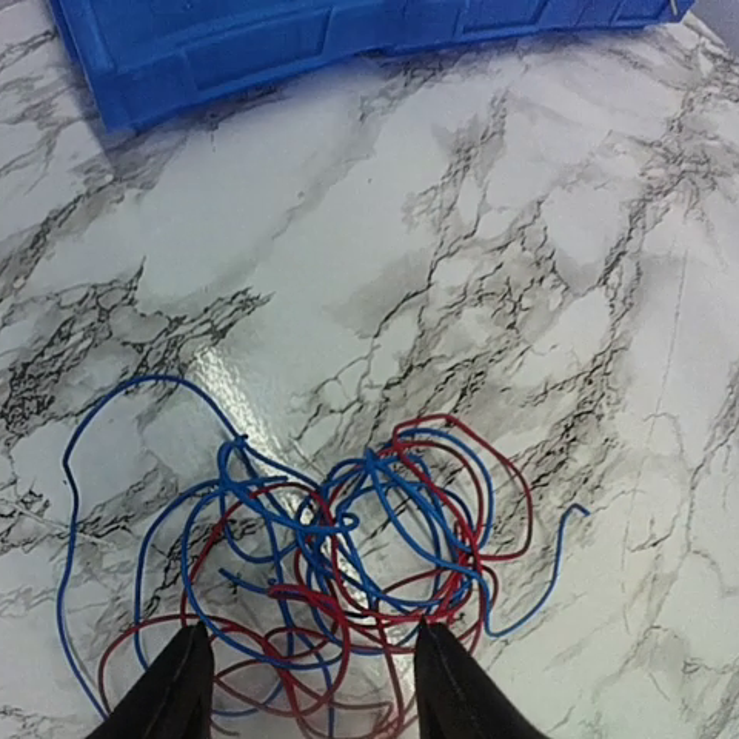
Which vertical adjustment, up or down in the camera picture, aims the jaws straight at the blue bin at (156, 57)? up
Which way is the blue bin from the fingertips, left or right, and how far in centimetres? 6.3cm to the left
how far away is the blue bin from the camera in this shot
In centimetres, please. approximately 17.7cm
